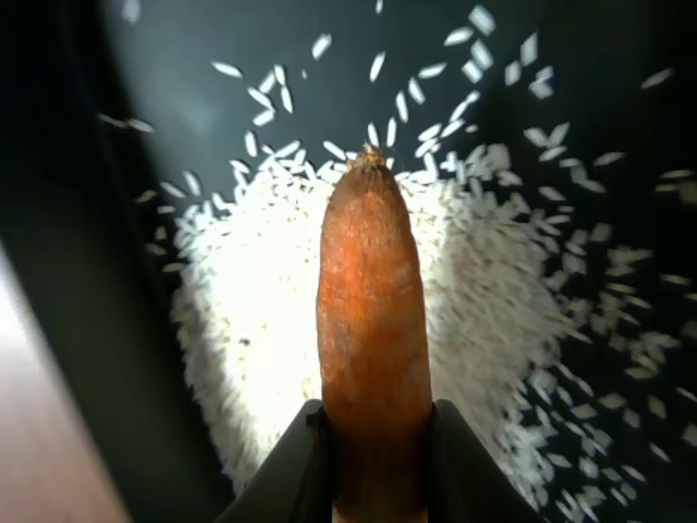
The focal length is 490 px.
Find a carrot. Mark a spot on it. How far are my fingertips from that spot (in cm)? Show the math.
Where the fingertips would meet: at (366, 426), depth ≈ 9.5 cm
Carrot: at (373, 338), depth ≈ 7.7 cm
Ahead = object depth − fingertip depth = 7.7 − 9.5 = -1.8 cm
Right of the fingertips ≈ 0.1 cm
Down from the fingertips ≈ -2.0 cm
Straight-line distance = √(ahead² + right² + down²) = √((-1.8)² + 0.1² + (-2.0)²) = 2.7 cm
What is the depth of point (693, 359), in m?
0.156
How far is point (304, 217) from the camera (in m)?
0.138
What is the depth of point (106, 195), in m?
0.135
